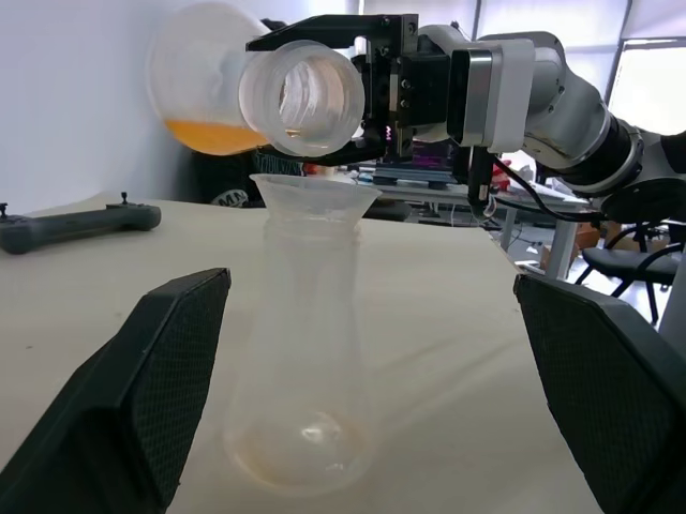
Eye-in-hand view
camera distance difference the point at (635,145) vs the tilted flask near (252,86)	4.6 in.
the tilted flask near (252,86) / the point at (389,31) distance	3.1 in.
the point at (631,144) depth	12.2 in.
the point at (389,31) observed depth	8.4 in.
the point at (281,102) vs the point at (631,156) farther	The point at (631,156).
